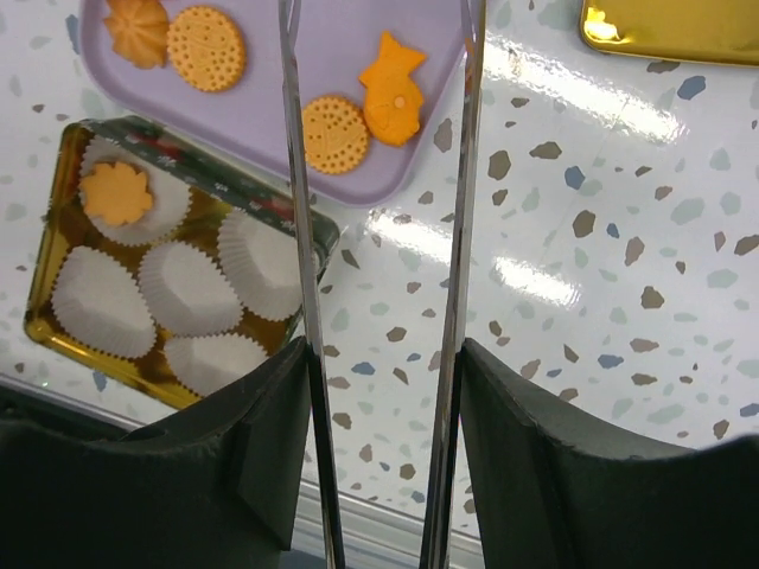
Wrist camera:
In the frame, are the jaws right or left of the gold tin at <65, 153>?
Answer: Right
Is the gold lid at a distance of more than 20 centimeters from the gripper's fingertips, in a straight line?
Answer: Yes
Hey, is the single orange flower-shaped cookie more than 60 centimeters away from the gripper's fingertips if you measure in a straight line?
Answer: No
In the image, should the gold lid move up or down to reach the gold tin at <65, 153>?
Answer: Down
